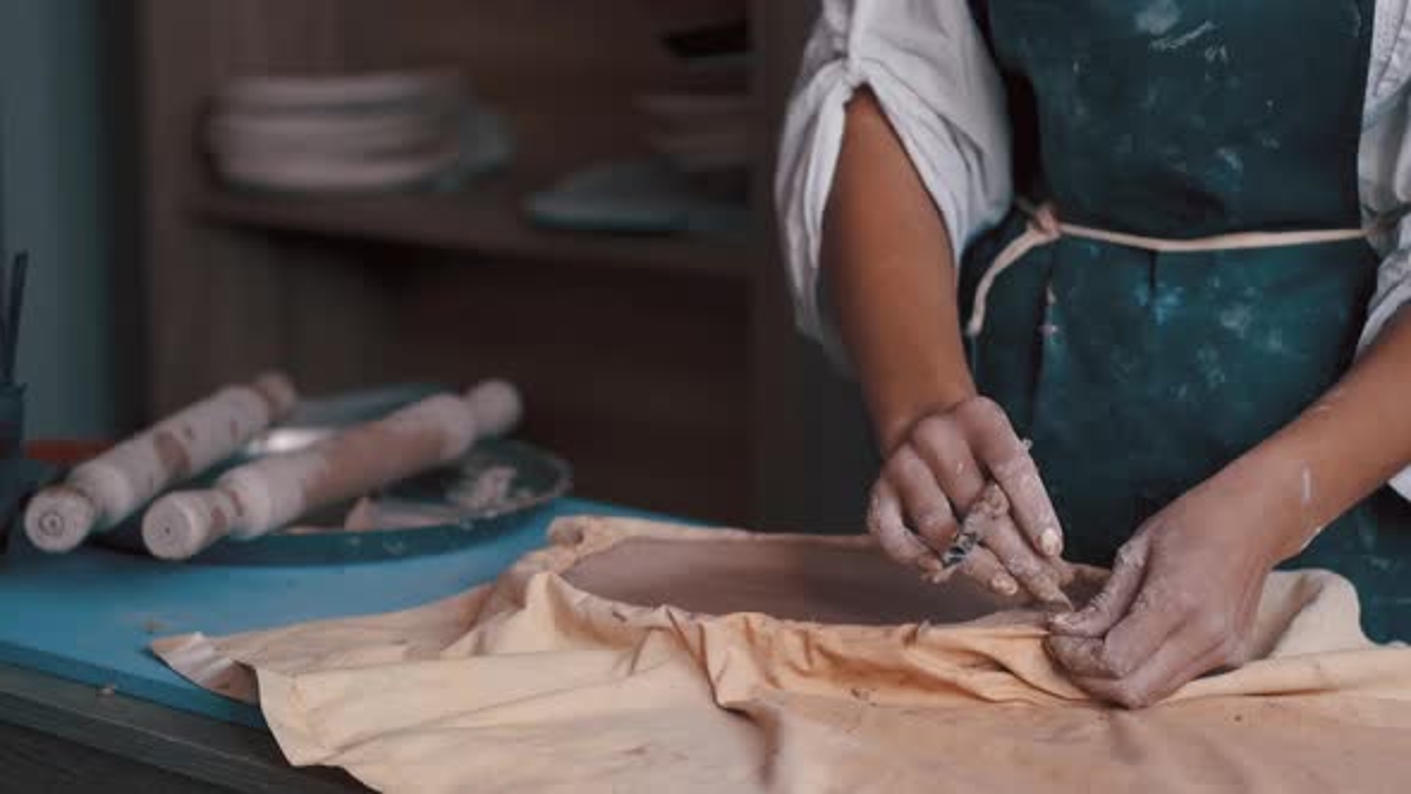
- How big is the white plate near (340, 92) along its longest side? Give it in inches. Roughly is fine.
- It's about 11in long.
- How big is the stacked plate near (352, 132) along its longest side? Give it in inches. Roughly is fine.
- It's about 14in long.
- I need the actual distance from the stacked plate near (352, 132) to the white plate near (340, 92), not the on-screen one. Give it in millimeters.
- I'd say 70mm.
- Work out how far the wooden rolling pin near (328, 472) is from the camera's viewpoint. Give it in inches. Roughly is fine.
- 99in, roughly.
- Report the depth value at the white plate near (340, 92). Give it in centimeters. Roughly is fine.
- That's 368cm.
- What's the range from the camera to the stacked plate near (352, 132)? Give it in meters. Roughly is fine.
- That's 3.73m.
